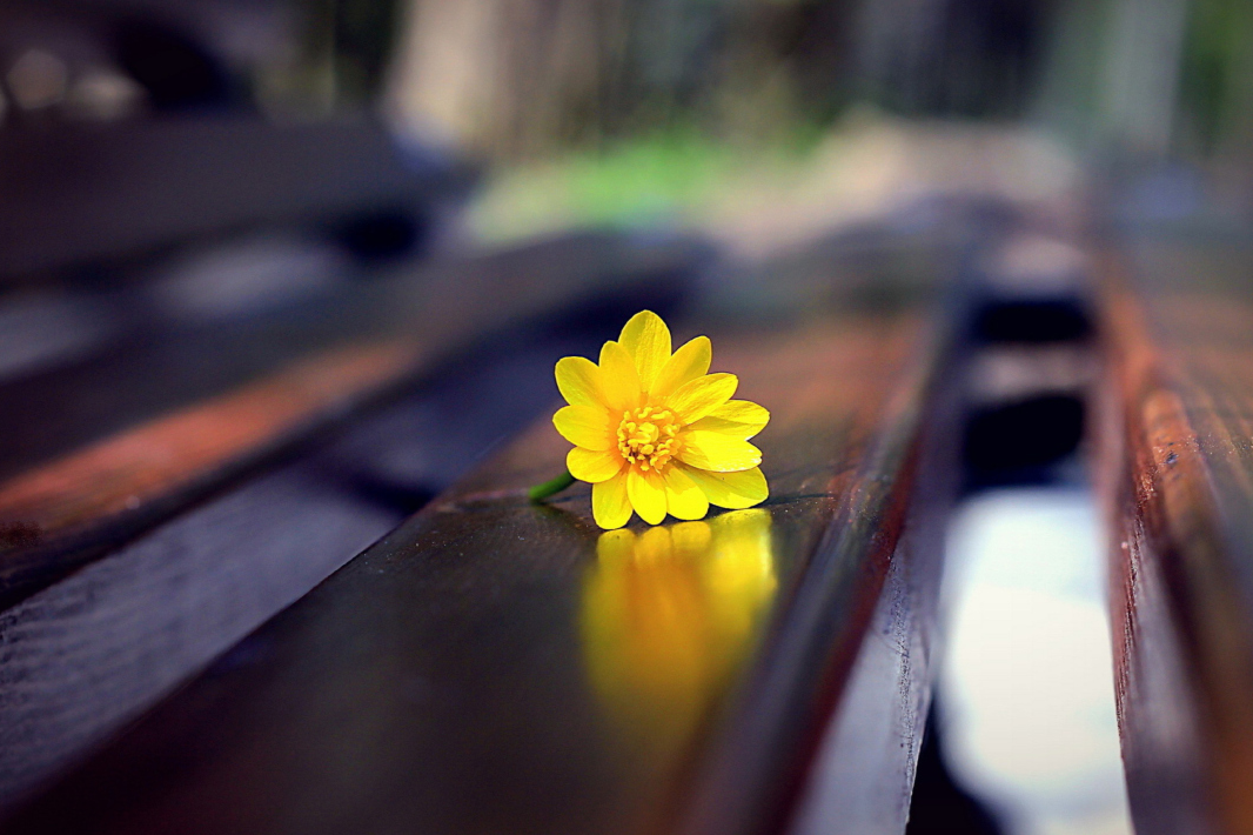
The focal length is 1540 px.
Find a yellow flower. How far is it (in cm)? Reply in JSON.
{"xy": [658, 428], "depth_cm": 21.7}
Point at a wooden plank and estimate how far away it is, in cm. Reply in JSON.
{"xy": [556, 648], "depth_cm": 16.2}
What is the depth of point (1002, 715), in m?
0.229
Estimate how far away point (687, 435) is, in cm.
21.6
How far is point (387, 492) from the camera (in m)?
0.279
